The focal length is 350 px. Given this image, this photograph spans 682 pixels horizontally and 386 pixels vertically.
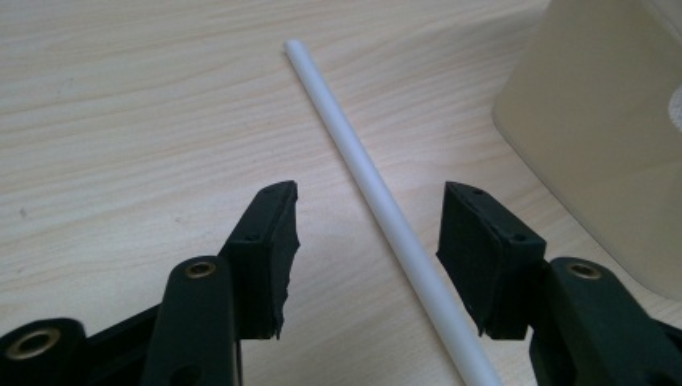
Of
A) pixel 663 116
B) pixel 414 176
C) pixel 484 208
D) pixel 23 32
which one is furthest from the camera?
pixel 23 32

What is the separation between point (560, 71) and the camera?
0.156 metres

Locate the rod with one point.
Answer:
(378,193)

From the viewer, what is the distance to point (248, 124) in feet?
0.637

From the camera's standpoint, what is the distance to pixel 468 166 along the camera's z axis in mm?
191

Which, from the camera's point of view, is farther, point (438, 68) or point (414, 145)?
point (438, 68)

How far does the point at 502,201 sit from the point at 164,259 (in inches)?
6.52

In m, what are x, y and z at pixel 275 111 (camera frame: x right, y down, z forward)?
(-0.037, -0.047, 0.200)

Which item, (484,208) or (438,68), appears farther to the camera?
(438,68)

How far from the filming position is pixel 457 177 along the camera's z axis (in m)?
0.186

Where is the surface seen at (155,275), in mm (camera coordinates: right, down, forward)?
(-80, 35, 149)

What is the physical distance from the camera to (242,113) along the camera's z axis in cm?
19.8

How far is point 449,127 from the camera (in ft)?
0.669

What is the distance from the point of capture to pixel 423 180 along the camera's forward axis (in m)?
0.184

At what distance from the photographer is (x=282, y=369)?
5.30 inches

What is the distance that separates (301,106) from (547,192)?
0.471 ft

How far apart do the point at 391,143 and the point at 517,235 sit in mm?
125
